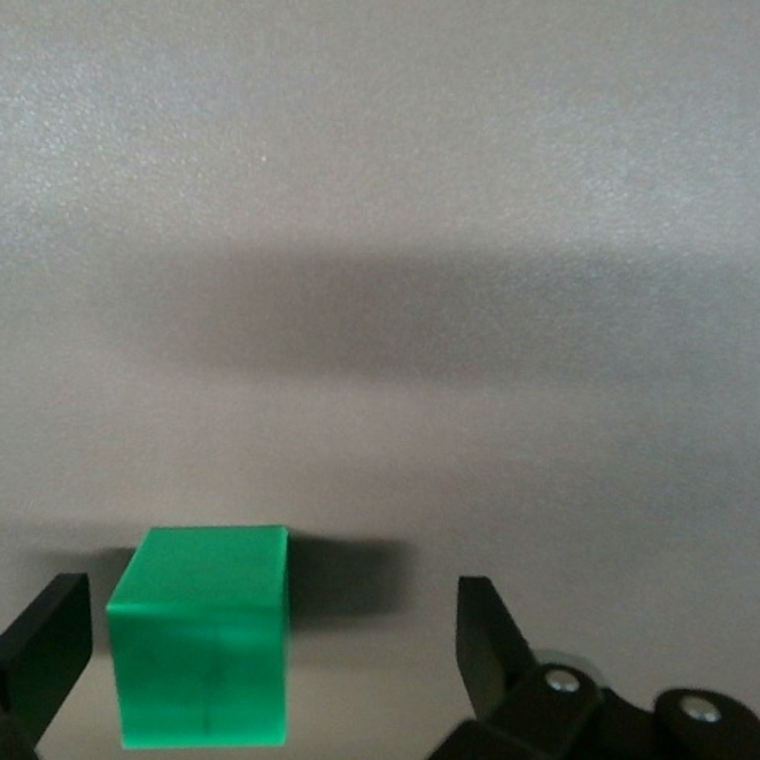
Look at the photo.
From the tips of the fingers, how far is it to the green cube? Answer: 0.043 meters
